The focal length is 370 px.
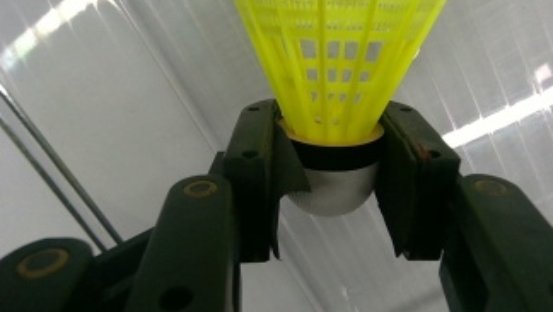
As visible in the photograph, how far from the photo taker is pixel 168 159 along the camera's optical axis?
0.142m

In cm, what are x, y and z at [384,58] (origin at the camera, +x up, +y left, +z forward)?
(2.2, -2.4, 8.1)

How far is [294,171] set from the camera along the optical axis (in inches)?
3.66

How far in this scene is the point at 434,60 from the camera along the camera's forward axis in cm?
12.7

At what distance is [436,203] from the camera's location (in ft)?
0.265

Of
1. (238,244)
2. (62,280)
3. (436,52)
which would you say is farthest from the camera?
(436,52)

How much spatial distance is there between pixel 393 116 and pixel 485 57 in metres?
0.055

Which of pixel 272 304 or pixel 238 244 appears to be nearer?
pixel 238 244

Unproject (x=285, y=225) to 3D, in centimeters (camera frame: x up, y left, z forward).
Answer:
(-2.8, -0.4, 14.6)

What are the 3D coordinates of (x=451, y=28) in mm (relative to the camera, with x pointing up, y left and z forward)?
(45, -61, 124)

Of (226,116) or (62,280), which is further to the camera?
(226,116)

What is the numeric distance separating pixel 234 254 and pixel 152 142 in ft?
0.279

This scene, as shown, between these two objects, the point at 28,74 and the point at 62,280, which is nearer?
the point at 62,280

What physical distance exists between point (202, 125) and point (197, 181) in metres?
0.060

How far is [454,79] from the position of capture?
0.421 ft

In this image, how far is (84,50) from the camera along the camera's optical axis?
134 millimetres

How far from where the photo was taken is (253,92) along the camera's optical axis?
0.440ft

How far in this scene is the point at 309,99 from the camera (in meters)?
0.088

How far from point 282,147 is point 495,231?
0.052m

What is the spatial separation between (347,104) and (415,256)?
40mm

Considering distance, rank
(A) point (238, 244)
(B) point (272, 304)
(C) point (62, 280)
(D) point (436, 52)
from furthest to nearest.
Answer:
(B) point (272, 304) → (D) point (436, 52) → (A) point (238, 244) → (C) point (62, 280)

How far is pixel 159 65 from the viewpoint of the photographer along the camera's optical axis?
13.4 centimetres

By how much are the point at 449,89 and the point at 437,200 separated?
6.5cm
